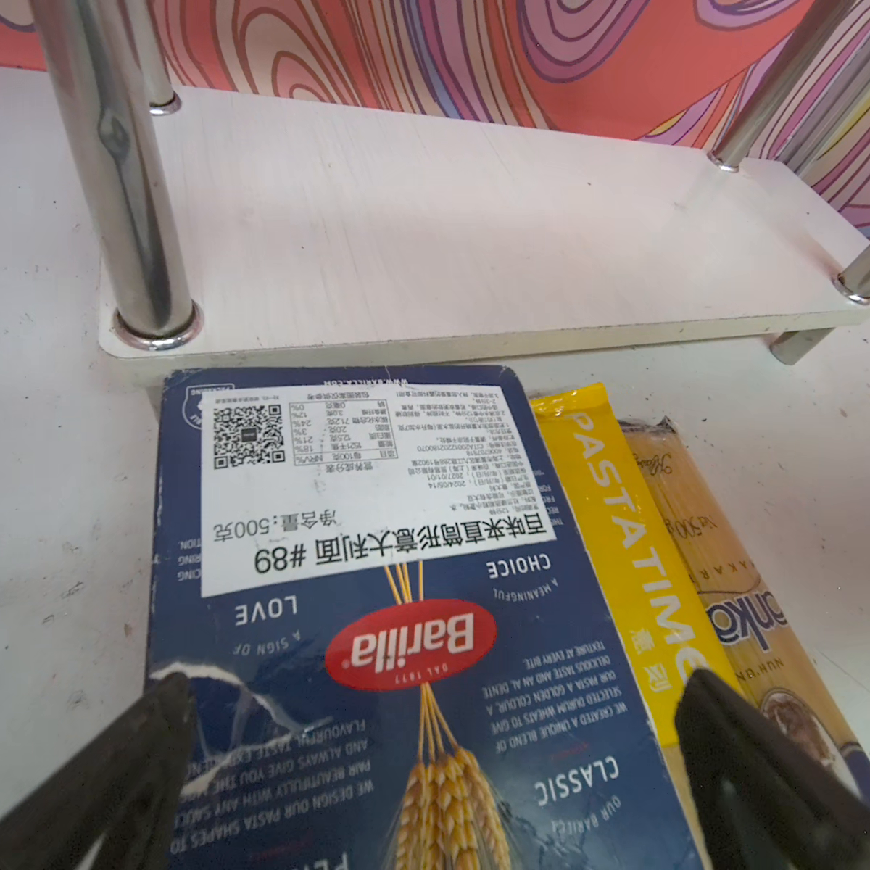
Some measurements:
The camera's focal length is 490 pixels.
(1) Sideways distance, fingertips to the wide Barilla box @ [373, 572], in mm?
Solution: 18 mm to the left
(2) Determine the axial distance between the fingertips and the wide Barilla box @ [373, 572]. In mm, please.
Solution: 50 mm
